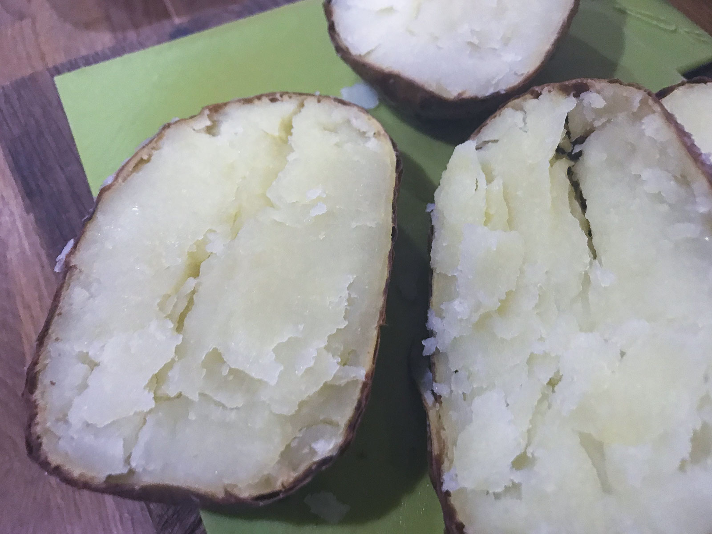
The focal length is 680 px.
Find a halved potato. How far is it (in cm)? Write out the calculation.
Location: (223, 307)
Opposite edges: (109, 489), (348, 105)
Size in pixels = sqrt((348 - 109)^2 + (489 - 105)^2) = 452 px
True size ≈ 10.3 cm
Distance = focal length * true size / size in pixels = 680 * 10.3 / 452 = 15.5 cm
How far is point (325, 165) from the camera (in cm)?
17.0
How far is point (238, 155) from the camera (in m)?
0.172
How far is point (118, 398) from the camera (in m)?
0.148
